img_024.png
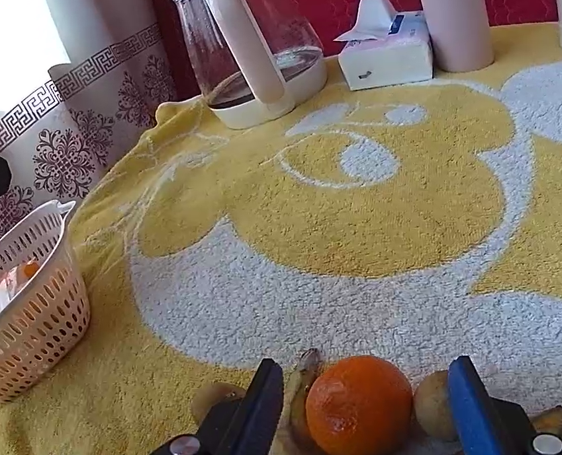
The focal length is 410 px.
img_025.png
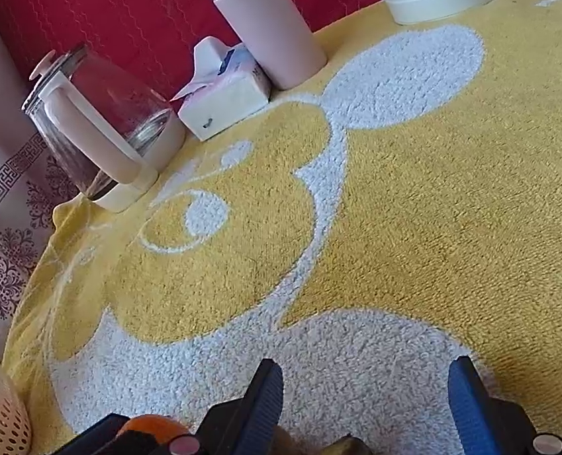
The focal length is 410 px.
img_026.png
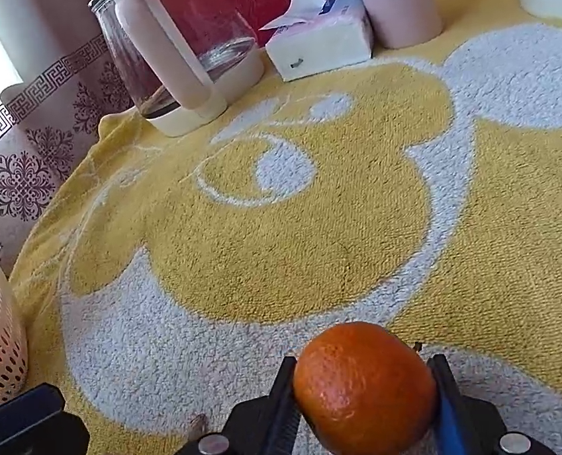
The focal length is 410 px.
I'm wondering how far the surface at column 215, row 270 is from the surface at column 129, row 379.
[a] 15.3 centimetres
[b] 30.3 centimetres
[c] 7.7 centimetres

c

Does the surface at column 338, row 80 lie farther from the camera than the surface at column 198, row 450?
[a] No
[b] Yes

b

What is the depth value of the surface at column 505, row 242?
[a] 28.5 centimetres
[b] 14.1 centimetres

b

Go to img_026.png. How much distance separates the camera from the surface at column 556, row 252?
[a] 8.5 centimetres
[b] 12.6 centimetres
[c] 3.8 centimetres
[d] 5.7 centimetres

b

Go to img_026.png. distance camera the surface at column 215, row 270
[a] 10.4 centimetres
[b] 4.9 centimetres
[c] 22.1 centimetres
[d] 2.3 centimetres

c

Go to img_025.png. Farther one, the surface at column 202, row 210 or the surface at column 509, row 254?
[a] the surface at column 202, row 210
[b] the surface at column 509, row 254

a

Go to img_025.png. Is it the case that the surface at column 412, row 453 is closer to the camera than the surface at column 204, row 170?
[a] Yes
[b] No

a

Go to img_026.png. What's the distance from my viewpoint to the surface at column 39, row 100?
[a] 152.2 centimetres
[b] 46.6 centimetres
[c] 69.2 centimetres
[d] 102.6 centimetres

c

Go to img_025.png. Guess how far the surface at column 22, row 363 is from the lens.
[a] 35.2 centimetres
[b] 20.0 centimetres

a

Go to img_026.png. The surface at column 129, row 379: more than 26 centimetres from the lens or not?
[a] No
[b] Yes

a

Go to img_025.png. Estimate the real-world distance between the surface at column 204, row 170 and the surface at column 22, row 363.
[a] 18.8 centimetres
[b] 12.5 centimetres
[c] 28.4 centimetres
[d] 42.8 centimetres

c

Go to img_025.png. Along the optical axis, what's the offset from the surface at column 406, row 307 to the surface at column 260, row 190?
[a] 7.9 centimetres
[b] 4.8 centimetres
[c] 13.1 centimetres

c

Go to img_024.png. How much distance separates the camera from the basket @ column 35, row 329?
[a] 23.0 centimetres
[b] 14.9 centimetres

a

